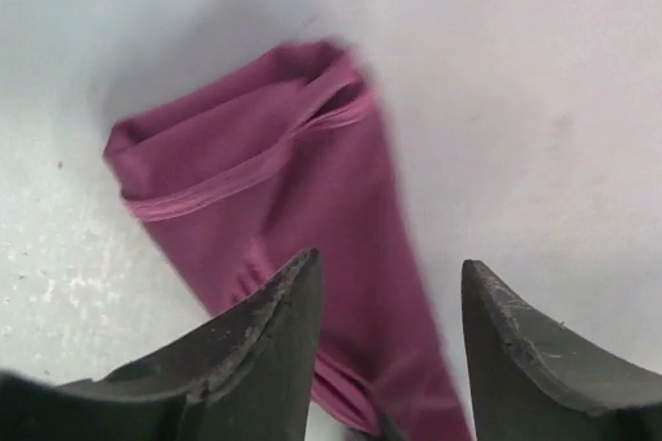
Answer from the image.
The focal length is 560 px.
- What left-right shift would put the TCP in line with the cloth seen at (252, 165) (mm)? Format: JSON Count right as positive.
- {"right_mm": -44}
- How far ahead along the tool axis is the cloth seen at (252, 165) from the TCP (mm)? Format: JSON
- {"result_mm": 43}
